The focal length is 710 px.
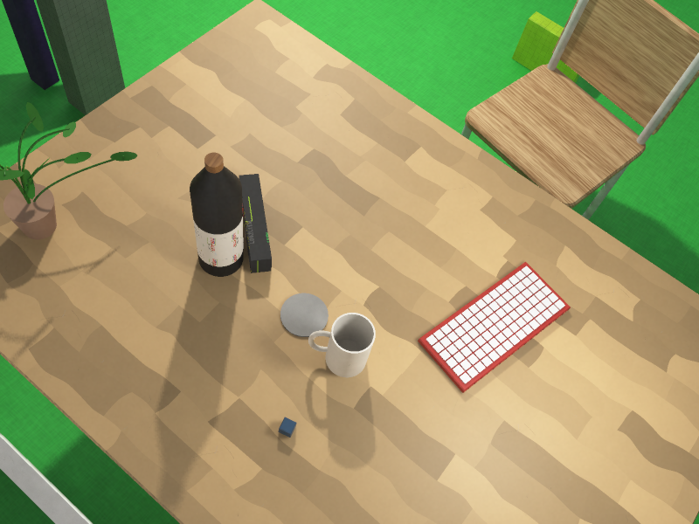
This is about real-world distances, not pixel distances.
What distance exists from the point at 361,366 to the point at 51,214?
0.65 metres

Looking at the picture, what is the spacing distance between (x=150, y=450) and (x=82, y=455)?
0.92 m

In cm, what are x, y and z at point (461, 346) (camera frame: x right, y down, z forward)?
(21.4, 16.1, 135.9)

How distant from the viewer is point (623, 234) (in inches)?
102.97

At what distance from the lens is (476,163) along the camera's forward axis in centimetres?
161.3

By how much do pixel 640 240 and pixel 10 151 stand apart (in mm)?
2271

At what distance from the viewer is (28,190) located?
129.3 centimetres

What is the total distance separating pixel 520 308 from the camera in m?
1.42

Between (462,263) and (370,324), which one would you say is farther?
(462,263)

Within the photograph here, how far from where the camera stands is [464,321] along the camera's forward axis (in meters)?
1.39

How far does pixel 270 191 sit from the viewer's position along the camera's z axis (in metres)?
1.51

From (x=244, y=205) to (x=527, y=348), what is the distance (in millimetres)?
625

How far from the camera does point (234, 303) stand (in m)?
1.37

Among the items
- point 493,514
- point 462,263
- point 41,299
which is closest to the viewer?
point 493,514

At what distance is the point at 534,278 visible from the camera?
1.46 meters

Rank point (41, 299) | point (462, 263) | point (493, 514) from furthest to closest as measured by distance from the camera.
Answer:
point (462, 263), point (41, 299), point (493, 514)

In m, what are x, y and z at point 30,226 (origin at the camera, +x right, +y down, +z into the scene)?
(-0.595, -0.066, 1.328)

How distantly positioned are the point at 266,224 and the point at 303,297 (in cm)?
16.2

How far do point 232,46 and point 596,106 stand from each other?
3.986 ft

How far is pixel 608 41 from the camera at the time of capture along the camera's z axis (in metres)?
2.12

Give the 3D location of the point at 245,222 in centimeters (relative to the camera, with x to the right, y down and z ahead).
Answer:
(-20.7, -7.9, 141.5)

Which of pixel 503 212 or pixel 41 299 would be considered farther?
pixel 503 212
